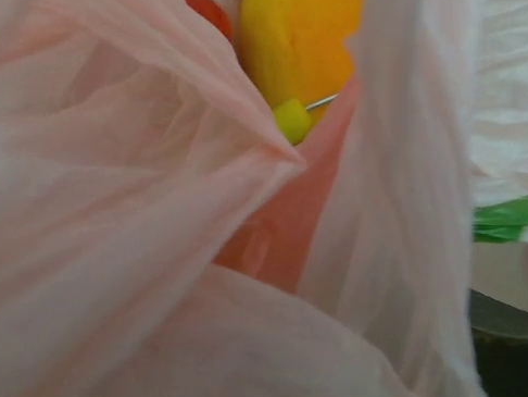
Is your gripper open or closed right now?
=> I can't tell, because no gripper fingers can be clearly made out in this view.
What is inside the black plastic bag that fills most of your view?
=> The plastic bag filling most of the view is pale pinkish-white, not black, and it has brightly coloured things in it.
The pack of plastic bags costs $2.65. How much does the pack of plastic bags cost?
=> $2.65
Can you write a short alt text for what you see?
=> Close-up of a thin, crumpled plastic bag with colourful items partly showing through its opening.
how much further does the gripper need to advance to be level with the point @ <299, 13>
Report lengths in cm.
=> 10.3 cm
